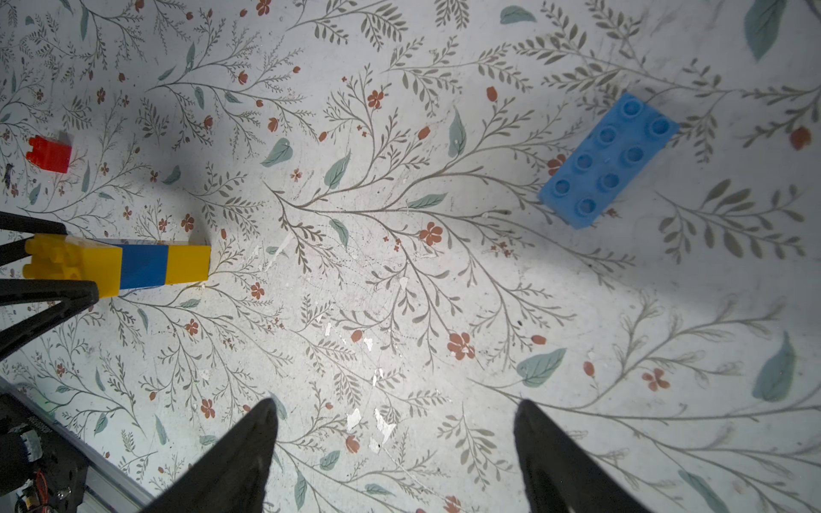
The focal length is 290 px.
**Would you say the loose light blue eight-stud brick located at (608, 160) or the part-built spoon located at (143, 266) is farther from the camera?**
The part-built spoon

